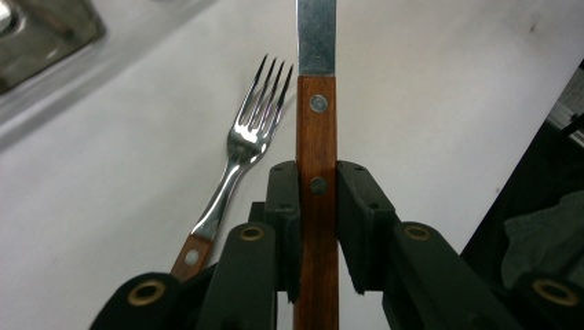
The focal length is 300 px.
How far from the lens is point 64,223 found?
0.474 ft

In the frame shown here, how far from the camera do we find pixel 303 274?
8.7cm

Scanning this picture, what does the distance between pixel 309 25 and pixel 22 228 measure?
160 mm

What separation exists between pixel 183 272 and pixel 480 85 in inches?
8.91

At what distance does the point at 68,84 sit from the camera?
16.5cm

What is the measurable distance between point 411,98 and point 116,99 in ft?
0.60

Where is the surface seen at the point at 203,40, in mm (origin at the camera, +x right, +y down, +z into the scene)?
(-56, -79, 187)

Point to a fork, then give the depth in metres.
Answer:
(237, 158), 0.166 metres

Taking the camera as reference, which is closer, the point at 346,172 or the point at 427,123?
the point at 346,172

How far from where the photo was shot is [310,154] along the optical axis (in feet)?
0.28

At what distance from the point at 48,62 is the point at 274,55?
12.5cm

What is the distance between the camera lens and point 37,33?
0.14m

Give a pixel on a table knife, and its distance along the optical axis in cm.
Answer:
(317, 158), 8.6 cm

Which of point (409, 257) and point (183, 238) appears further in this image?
point (183, 238)

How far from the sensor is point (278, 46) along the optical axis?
0.640 ft

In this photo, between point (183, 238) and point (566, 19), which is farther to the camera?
point (566, 19)

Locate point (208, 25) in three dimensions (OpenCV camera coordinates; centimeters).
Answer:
(-5.4, -9.0, 19.1)

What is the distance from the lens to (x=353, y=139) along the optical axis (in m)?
0.18

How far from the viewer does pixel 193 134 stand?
168 millimetres
